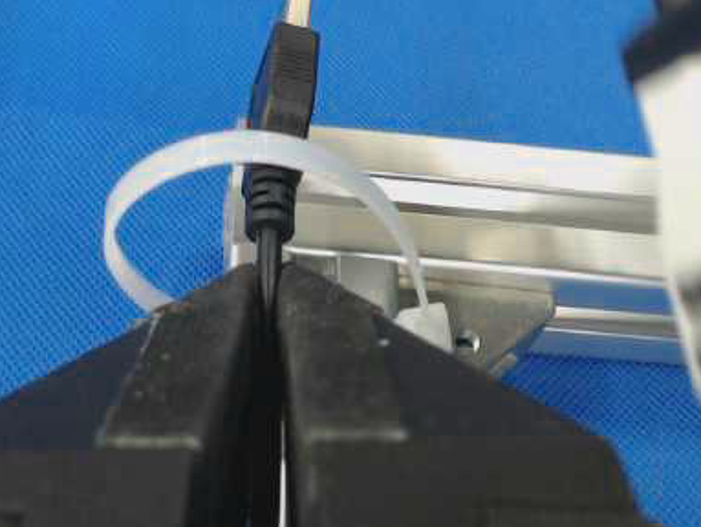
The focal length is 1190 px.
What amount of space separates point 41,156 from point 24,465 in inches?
6.34

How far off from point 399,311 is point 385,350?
83mm

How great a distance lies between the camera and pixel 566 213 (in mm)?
217

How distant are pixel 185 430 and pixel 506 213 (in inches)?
4.99

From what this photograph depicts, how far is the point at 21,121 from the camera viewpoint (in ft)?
0.80

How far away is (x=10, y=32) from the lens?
256mm

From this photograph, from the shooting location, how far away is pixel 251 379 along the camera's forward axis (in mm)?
135

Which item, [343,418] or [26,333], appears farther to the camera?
[26,333]

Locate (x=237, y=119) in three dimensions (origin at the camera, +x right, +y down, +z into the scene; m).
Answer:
(-0.024, -0.031, 0.251)

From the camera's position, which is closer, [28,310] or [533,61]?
[28,310]

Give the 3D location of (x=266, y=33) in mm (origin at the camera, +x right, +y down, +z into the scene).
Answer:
(-19, -52, 268)

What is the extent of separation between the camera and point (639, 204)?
0.22 m

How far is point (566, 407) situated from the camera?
22.8cm

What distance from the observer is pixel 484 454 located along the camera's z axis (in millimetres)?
92

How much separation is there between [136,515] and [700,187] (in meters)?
0.06

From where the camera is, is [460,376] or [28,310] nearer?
[460,376]

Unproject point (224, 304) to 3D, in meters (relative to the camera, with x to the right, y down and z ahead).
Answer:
(-0.014, 0.005, 0.130)

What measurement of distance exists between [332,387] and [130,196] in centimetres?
4.8

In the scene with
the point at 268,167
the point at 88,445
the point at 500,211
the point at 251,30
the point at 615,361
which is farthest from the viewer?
the point at 251,30

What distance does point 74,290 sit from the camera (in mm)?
223

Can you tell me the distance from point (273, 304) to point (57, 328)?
0.09 meters

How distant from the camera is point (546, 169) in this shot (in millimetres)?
220

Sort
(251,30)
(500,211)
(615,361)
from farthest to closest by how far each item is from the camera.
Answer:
(251,30) > (615,361) > (500,211)
